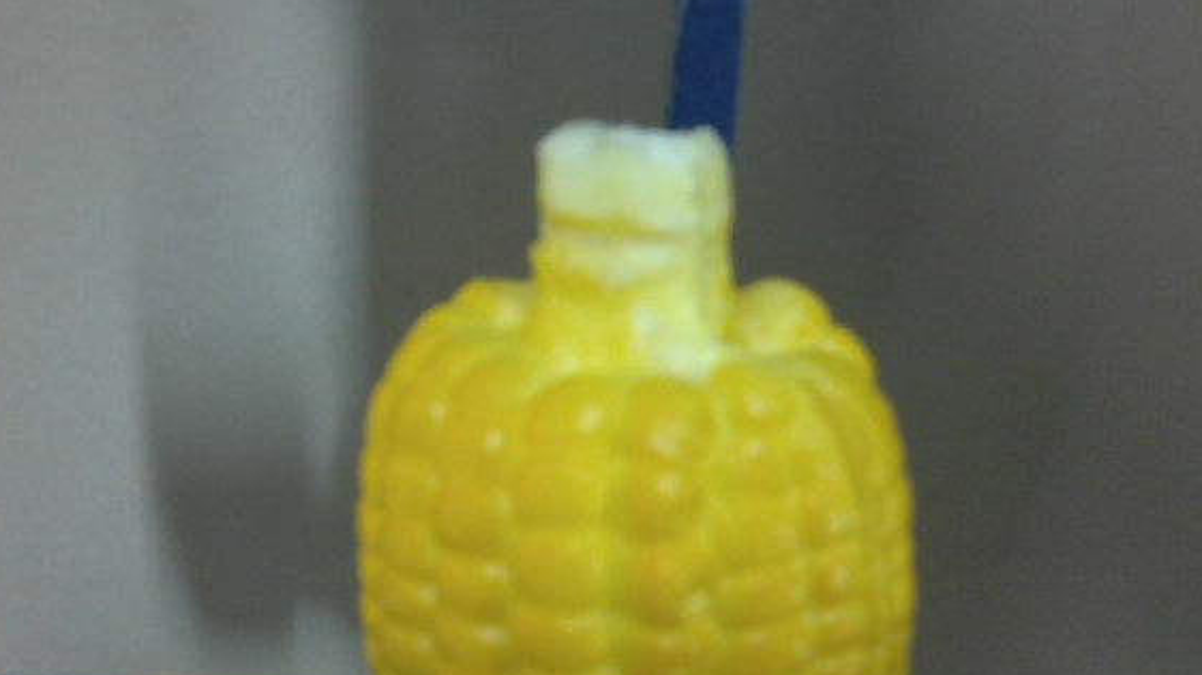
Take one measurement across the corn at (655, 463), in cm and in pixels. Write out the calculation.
True size ~ 5.6 cm
Edges: (361, 463), (905, 463)
Size in the image = 905 - 361 = 544 px
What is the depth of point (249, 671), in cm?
15.8
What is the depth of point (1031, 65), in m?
0.14
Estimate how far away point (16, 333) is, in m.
0.15
